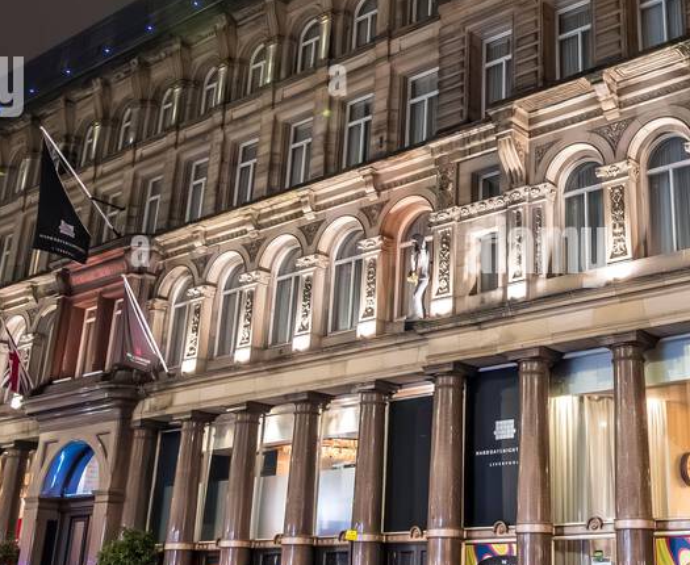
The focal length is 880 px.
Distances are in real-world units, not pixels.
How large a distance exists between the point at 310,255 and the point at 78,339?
11.6 meters

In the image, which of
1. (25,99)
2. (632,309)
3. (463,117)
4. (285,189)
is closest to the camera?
(632,309)

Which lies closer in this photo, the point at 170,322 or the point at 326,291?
the point at 326,291

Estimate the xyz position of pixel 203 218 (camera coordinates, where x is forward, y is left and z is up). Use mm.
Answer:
(29545, 4267, 1974)

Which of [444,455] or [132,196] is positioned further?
[132,196]

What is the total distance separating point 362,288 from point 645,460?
9.88m

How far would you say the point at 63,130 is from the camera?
39.2 m

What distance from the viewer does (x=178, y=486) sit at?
27.0 meters

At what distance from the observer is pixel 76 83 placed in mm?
38341

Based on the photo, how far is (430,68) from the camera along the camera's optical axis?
25.3 metres

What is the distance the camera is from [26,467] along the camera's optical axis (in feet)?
111

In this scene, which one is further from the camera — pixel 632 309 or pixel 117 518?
pixel 117 518

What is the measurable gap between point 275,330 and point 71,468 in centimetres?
970

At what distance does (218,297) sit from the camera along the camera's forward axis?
29.1 meters

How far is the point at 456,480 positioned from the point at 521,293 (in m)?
4.53

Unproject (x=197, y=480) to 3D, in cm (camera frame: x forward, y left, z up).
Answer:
(2698, 411, -581)

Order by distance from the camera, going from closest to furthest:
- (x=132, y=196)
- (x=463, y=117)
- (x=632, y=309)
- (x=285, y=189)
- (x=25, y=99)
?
1. (x=632, y=309)
2. (x=463, y=117)
3. (x=285, y=189)
4. (x=132, y=196)
5. (x=25, y=99)

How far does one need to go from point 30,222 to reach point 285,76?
14648mm

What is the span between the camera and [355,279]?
2511 centimetres

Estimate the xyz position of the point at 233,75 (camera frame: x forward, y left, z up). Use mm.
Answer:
(31790, 3571, 7016)

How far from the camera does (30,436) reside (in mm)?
33671

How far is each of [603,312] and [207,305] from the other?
581 inches

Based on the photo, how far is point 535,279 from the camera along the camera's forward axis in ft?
64.0
